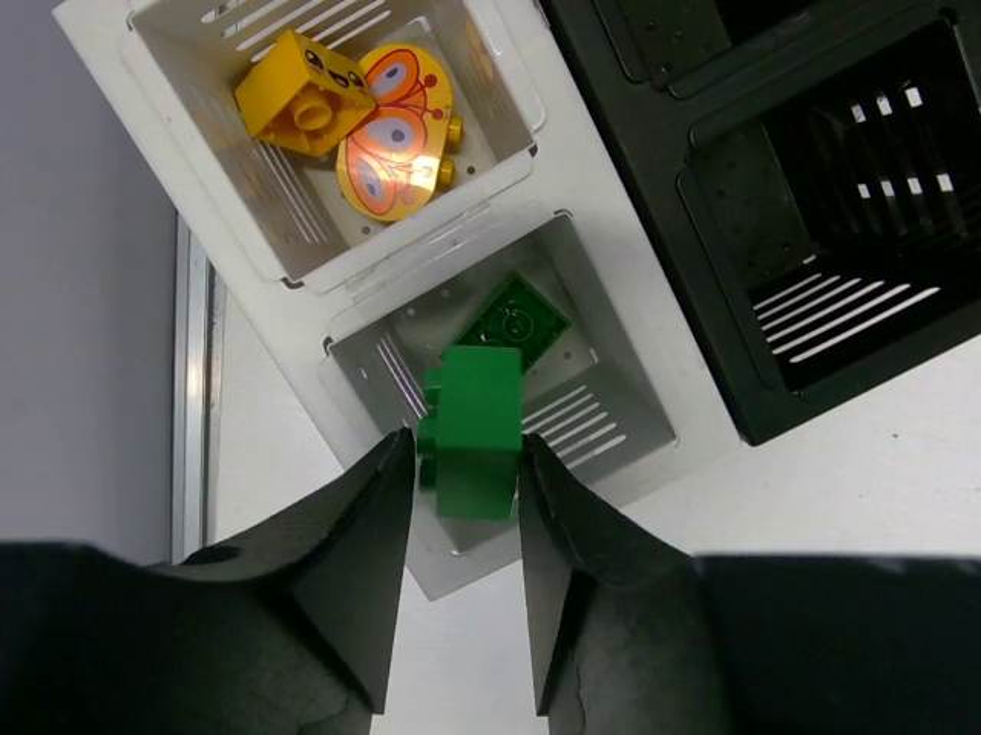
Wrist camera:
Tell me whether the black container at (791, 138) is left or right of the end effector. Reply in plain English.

Measured against the claw, the black container at (791, 138) lies right.

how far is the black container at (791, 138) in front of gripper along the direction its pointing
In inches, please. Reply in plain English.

The along-axis distance from the fingertips to the black container at (791, 138) works out to 5.7 inches.

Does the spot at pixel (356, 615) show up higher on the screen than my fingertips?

No.

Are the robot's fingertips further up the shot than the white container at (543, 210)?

No.

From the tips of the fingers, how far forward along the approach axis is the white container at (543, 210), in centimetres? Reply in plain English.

The forward distance from the fingertips along the tool axis to the white container at (543, 210) is 5.3 centimetres.

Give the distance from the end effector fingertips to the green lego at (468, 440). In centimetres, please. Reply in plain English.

Measured from the fingertips, the green lego at (468, 440) is 1.5 centimetres away.

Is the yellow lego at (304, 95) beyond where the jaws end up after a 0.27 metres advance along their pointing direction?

no

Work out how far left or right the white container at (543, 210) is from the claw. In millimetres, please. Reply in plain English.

Measured sideways from the fingers, the position of the white container at (543, 210) is 20 millimetres right.

